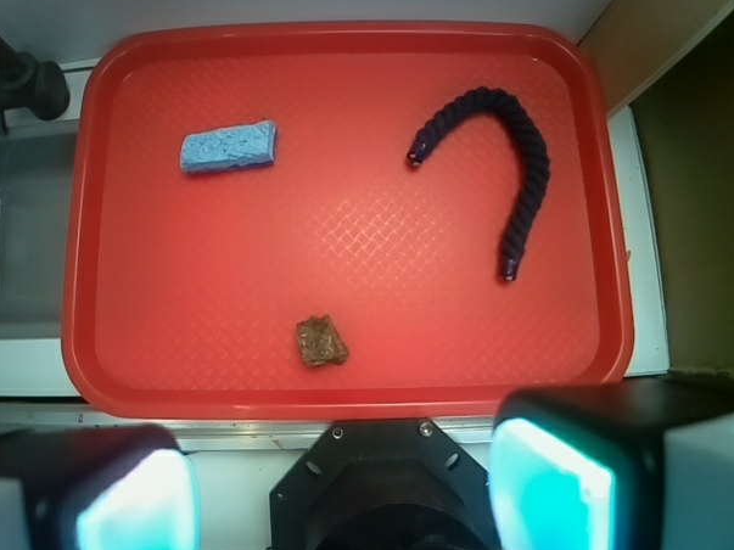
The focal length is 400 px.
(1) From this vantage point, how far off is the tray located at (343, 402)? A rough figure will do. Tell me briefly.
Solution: Depth: 11in.
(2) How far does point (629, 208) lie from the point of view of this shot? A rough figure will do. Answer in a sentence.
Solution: I'd estimate 13in.
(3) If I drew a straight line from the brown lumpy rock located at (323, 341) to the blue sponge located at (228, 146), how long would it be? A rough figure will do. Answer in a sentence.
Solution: I'd say 6in.
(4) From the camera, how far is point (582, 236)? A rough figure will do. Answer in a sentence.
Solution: I'd estimate 12in.
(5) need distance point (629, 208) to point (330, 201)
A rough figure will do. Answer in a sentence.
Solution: That's roughly 10in.
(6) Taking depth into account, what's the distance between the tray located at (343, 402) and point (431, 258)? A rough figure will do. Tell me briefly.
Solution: About 5in, straight-line.
